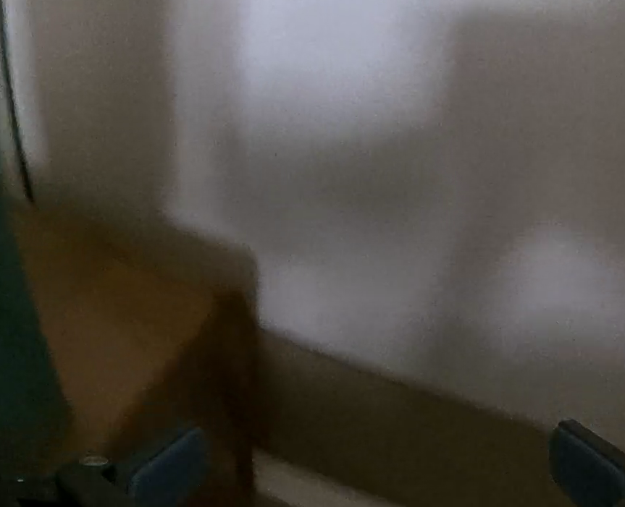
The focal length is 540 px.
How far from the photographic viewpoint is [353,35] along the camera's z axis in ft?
0.880

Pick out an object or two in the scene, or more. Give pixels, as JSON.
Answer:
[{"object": "brown cardboard box", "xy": [132, 322]}, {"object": "white wall", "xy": [458, 32]}]

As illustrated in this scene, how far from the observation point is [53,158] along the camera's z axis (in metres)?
0.430

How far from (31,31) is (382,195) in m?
0.316

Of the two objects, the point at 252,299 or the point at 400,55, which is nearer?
the point at 400,55

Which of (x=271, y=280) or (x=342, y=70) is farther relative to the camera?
(x=271, y=280)

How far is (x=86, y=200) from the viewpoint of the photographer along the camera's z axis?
0.439 m

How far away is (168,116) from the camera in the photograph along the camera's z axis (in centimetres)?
35.3

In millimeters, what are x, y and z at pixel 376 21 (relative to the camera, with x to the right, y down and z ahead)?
(30, -121, 259)

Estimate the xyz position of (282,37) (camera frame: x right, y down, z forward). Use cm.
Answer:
(-2.0, -12.2, 28.7)

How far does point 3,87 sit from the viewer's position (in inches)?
16.36

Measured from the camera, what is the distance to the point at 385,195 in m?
0.316

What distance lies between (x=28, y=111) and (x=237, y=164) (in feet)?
0.741

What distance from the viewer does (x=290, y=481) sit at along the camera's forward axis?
0.552m

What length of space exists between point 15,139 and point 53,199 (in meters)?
0.071

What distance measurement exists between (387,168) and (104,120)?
223 millimetres

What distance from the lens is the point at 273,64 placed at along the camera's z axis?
29.9cm
